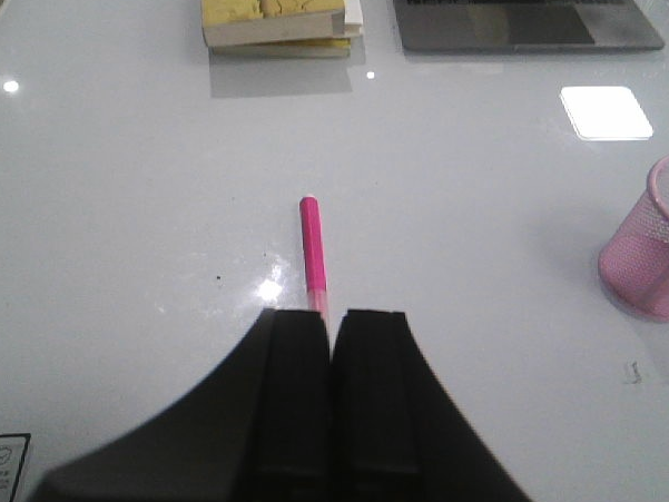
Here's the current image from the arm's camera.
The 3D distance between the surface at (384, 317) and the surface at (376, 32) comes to 23.0 in.
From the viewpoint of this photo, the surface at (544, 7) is 25.8 in away.
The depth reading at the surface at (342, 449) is 3.1 in.
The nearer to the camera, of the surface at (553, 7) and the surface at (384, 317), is the surface at (384, 317).
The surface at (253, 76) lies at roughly 22.8 in from the camera.
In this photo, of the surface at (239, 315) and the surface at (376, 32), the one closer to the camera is the surface at (239, 315).
